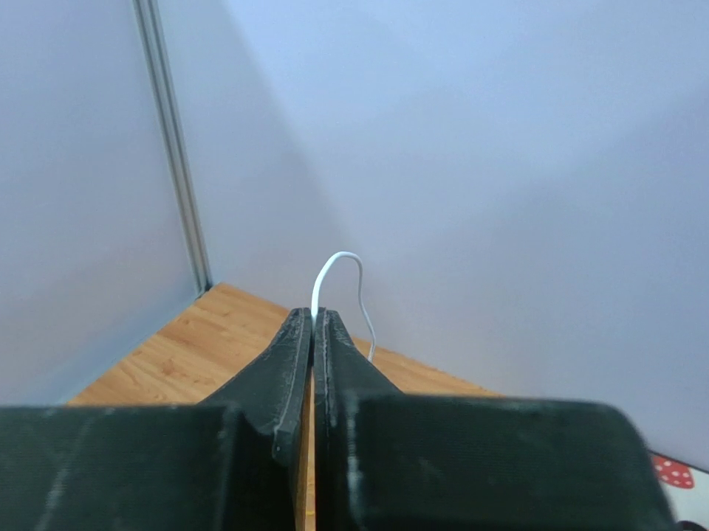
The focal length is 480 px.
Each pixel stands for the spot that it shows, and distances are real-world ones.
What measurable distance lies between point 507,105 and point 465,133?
6.6 centimetres

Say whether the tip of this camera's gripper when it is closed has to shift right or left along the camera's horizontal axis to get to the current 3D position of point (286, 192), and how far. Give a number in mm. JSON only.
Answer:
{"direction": "left", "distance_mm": 116}

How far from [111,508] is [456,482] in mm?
22

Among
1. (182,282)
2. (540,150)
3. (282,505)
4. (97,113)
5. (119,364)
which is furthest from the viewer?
(182,282)

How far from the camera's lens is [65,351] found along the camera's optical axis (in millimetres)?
885

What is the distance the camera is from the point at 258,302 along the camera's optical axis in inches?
43.41

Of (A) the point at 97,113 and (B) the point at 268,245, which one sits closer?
(A) the point at 97,113

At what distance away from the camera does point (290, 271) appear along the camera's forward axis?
1.012 m

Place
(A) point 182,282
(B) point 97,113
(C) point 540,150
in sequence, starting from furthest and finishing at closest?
(A) point 182,282 → (B) point 97,113 → (C) point 540,150

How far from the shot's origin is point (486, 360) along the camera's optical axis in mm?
871

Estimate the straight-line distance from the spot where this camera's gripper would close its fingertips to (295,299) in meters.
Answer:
0.911

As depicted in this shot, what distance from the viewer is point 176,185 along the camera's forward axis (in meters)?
1.013

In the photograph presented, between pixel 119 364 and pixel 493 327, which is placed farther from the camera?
pixel 119 364

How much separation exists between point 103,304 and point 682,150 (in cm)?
98.4

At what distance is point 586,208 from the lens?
2.146 feet

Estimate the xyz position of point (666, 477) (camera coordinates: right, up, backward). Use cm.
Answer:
(47.1, -32.2, -76.3)

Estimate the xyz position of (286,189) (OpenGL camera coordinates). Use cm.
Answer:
(-13.1, 14.5, -89.8)

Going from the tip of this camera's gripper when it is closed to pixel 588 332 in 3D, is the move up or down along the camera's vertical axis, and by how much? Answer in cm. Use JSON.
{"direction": "down", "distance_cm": 8.4}

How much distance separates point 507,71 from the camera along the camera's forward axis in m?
0.616

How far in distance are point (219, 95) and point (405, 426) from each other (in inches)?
36.40

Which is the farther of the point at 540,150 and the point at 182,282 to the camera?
the point at 182,282

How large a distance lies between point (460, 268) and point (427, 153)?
19.9cm

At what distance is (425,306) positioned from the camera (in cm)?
87.6

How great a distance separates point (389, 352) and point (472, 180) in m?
0.414

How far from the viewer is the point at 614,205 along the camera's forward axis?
636 mm

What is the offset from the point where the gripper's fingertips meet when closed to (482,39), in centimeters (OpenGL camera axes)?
(17.4, 30.1, -46.2)

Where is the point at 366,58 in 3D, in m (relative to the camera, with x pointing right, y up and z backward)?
(0.016, 0.301, -0.694)
